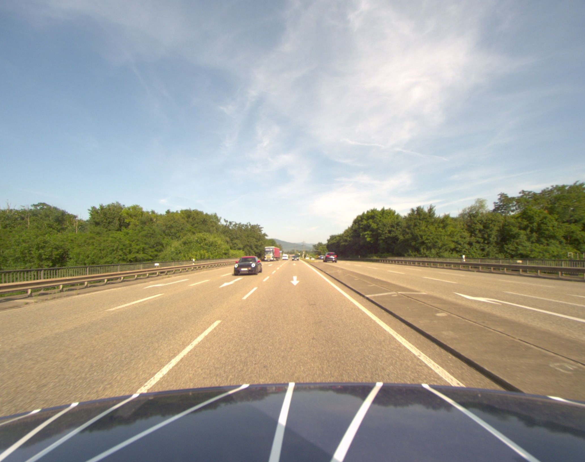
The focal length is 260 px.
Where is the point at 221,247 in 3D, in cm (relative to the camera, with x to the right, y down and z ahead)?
(-1366, 332, 4929)

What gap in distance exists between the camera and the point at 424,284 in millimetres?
12479

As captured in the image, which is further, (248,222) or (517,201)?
(248,222)

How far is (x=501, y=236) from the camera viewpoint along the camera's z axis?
42349mm

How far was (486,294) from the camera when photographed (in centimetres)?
945

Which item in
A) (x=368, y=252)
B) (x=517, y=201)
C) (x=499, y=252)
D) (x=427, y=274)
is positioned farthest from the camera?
(x=368, y=252)

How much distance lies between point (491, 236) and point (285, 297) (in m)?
45.6

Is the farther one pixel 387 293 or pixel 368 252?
pixel 368 252

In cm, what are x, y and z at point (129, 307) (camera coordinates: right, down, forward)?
(-549, 259, 852)

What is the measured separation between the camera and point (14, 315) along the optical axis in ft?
25.5

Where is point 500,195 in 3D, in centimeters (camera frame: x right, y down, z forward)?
(3854, -646, 4884)

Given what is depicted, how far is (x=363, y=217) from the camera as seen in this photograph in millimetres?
63312

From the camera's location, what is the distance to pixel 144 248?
50939 mm

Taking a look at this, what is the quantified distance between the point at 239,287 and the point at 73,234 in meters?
64.8

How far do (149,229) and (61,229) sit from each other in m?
49.0

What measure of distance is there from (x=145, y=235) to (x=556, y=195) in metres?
78.0

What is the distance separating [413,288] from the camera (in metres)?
10.8

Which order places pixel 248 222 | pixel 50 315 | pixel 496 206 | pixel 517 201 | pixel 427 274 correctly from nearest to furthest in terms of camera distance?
pixel 50 315 → pixel 427 274 → pixel 517 201 → pixel 496 206 → pixel 248 222

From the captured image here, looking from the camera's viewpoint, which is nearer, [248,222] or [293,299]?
[293,299]

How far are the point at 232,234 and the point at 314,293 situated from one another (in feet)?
195

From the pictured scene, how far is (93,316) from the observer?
738cm

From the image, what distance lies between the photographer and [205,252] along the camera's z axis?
43.5 metres

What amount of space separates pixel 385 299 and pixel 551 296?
6646 mm
